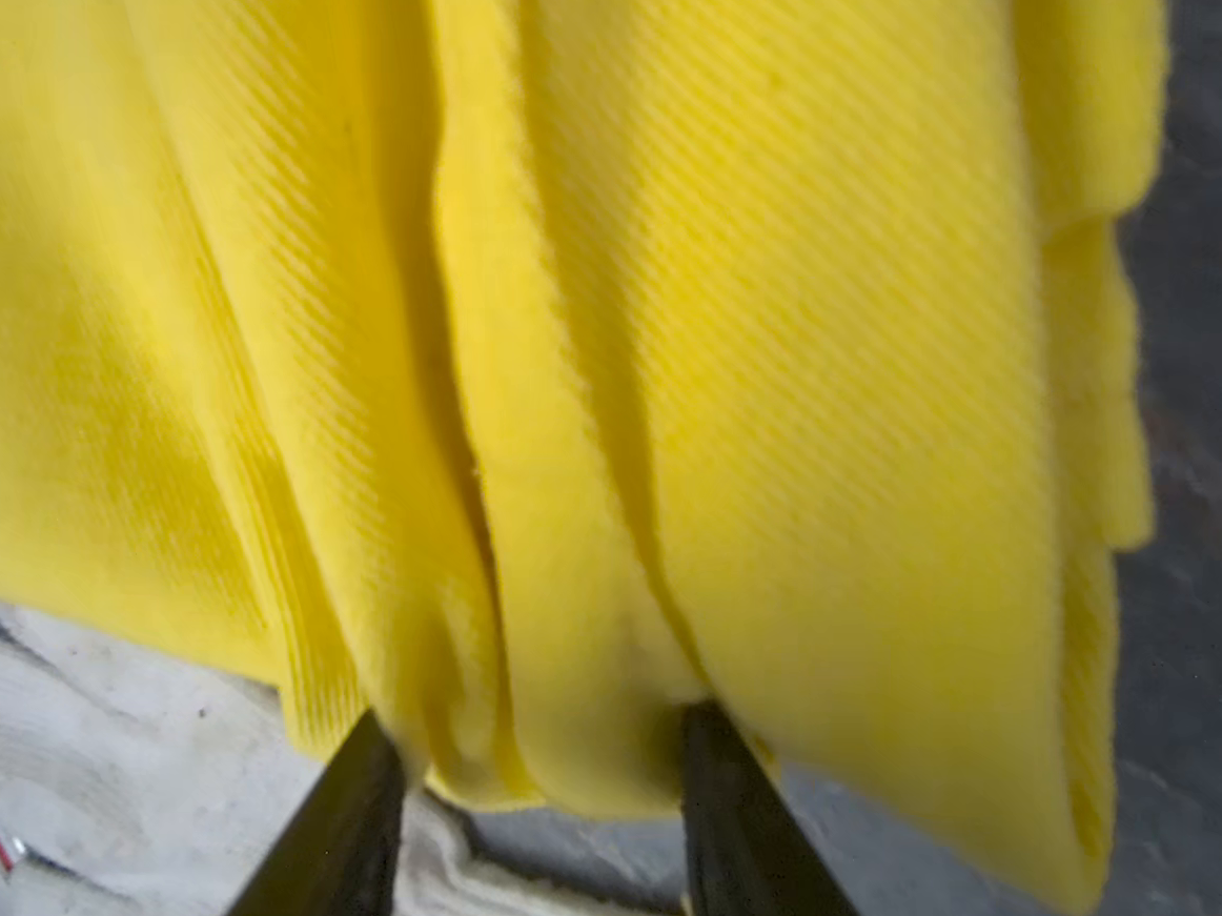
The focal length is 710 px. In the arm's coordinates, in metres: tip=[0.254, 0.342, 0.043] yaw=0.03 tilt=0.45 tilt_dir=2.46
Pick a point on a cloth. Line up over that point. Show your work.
Cloth: pixel (104, 80)
Where the gripper would land: (533, 758)
Offset right in the picture ≈ -0.042 m
Offset up in the picture ≈ 0.079 m
Picture right, in the arm's axes = (cos(yaw), sin(yaw)) = (cos(0.03), sin(0.03)) = (1.000, 0.030)
Picture up, in the arm's axes = (-sin(yaw), cos(yaw)) = (-0.030, 1.000)
Move = offset right * picture right + offset up * picture up = -0.042 * (1.000, 0.030) + 0.079 * (-0.030, 1.000) = (-0.044, 0.078) m
Target = tip + move = (0.254, 0.342) + (-0.044, 0.078) = (0.210, 0.420) m
Distance to move = sqrt((-0.044)^2 + 0.078^2) = 0.090 m
Lined up already (within 0.02 m)? 0.090 >= 0.02, so no
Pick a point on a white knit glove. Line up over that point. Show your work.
White knit glove: pixel (119, 754)
Where the gripper would land: (533, 758)
Offset right in the picture ≈ -0.117 m
Offset up in the picture ≈ -0.053 m
Picture right, in the arm's axes = (cos(yaw), sin(yaw)) = (cos(0.03), sin(0.03)) = (1.000, 0.030)
Picture up, in the arm's axes = (-sin(yaw), cos(yaw)) = (-0.030, 1.000)
Move = offset right * picture right + offset up * picture up = -0.117 * (1.000, 0.030) + (-0.053) * (-0.030, 1.000) = (-0.115, -0.057) m
Target = tip + move = (0.254, 0.342) + (-0.115, -0.057) = (0.139, 0.285) m
Distance to move = sqrt((-0.115)^2 + (-0.057)^2) = 0.128 m
Lined up already (within 0.02 m)? 0.128 >= 0.02, so no
